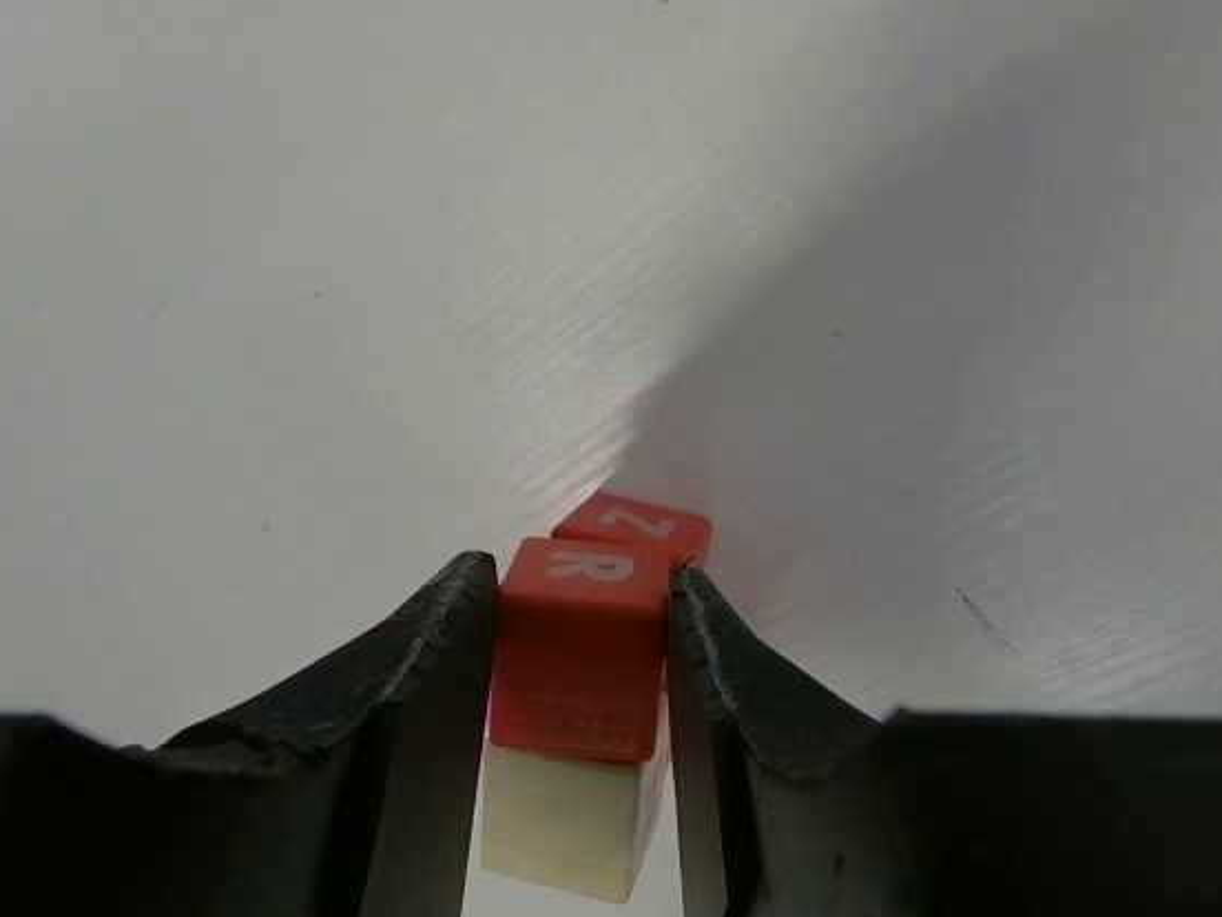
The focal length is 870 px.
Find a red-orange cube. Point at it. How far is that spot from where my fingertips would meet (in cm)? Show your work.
Where the fingertips would meet: at (580, 584), depth ≈ 14.9 cm
Red-orange cube: at (578, 661), depth ≈ 14.6 cm
Forward = object depth - fingertip depth = 14.6 - 14.9 = -0.3 cm
Right of the fingertips ≈ 0.0 cm
Down from the fingertips ≈ 1.2 cm
Total distance = √(forward² + right² + down²) = √((-0.3)² + 0.0² + 1.2²) = 1.2 cm
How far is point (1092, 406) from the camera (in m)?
0.172
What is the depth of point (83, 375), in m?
0.235
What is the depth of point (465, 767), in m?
0.122
